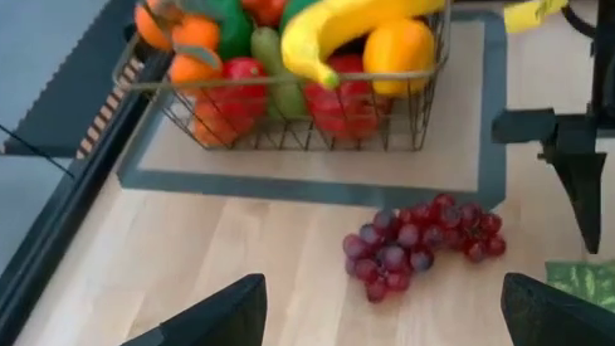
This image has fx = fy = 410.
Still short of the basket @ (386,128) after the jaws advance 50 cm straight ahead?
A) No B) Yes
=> A) No
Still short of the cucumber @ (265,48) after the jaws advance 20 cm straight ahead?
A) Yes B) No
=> A) Yes
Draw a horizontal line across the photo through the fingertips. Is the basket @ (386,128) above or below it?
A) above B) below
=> A) above
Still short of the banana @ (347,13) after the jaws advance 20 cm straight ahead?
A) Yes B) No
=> A) Yes
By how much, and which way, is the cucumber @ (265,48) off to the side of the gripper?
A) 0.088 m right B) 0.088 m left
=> B) 0.088 m left
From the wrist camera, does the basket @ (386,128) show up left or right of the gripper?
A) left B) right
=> B) right
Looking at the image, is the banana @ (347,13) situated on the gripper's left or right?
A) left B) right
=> A) left
